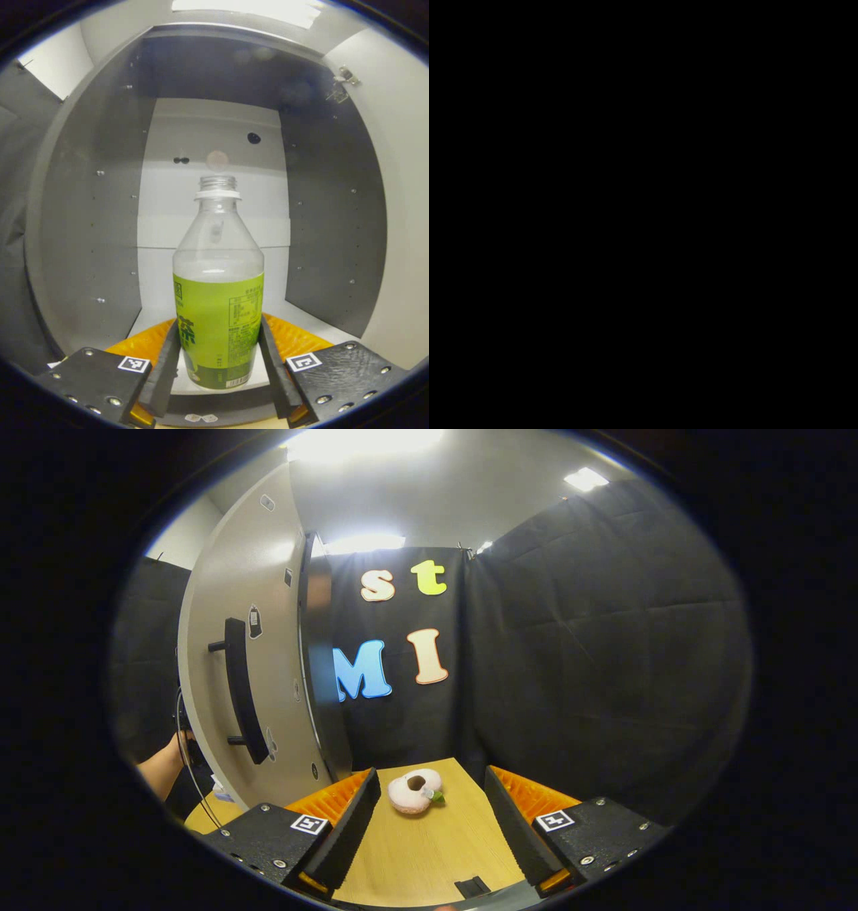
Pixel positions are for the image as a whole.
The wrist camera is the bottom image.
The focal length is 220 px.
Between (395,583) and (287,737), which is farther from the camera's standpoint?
(395,583)

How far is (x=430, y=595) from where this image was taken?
40.48 inches

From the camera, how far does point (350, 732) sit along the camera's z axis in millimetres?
931

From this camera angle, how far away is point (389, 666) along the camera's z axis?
96.4cm

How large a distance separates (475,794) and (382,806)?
31.6 cm

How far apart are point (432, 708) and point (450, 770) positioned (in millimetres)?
334

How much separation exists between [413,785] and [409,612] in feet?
2.79

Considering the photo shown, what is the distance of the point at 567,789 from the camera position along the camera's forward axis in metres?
0.51

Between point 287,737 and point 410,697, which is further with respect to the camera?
point 410,697

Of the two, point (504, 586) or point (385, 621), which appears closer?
point (504, 586)

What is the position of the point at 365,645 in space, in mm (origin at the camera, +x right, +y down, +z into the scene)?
(-296, -158, 955)

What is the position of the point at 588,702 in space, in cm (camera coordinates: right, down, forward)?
(46.2, 9.1, 49.2)

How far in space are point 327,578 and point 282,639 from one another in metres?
0.41

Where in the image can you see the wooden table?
(429, 857)

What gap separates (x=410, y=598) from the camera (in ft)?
3.32

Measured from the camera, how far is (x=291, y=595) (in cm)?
33.7

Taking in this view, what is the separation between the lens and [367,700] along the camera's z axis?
942 millimetres

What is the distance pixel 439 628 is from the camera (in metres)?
1.01
